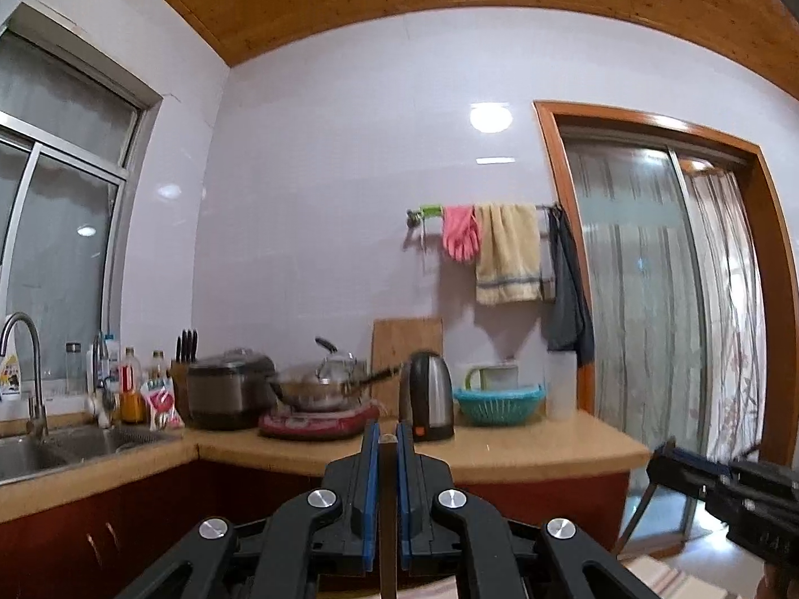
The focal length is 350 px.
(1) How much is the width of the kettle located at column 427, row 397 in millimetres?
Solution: roughly 137 millimeters
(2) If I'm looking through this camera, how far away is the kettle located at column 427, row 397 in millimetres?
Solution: roughly 844 millimeters
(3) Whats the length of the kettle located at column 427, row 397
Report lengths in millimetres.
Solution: roughly 224 millimeters
